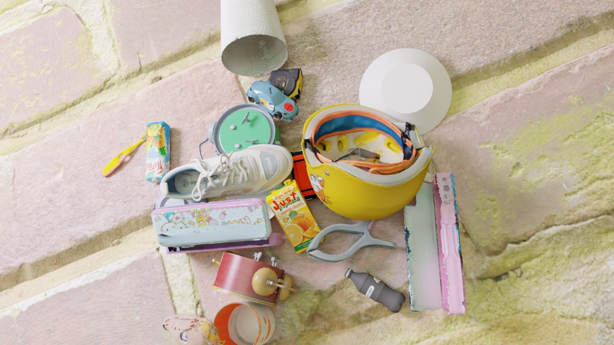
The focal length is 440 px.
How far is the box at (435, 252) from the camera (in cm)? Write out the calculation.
Endpoints: (437, 172), (449, 314)
Actual span: about 24.0 cm
Span in the image = sqrt((449 - 437)^2 + (314 - 172)^2) = 143 px
Distance = focal length * actual span / span in the image = 440 * 24.0 / 143 = 73.8 cm
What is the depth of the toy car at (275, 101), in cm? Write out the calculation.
Endpoints: (250, 85), (295, 117)
Actual span: about 10.5 cm
Span in the image = sqrt((295 - 250)^2 + (117 - 85)^2) = 55 px
Distance = focal length * actual span / span in the image = 440 * 10.5 / 55 = 84.0 cm
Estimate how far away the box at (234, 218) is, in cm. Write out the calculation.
Endpoints: (153, 224), (269, 216)
Actual span: about 20.7 cm
Span in the image = sqrt((269 - 153)^2 + (224 - 216)^2) = 116 px
Distance = focal length * actual span / span in the image = 440 * 20.7 / 116 = 78.5 cm
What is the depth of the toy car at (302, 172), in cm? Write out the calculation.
Endpoints: (293, 152), (308, 199)
Actual span: about 9.4 cm
Span in the image = sqrt((308 - 293)^2 + (199 - 152)^2) = 49 px
Distance = focal length * actual span / span in the image = 440 * 9.4 / 49 = 84.4 cm
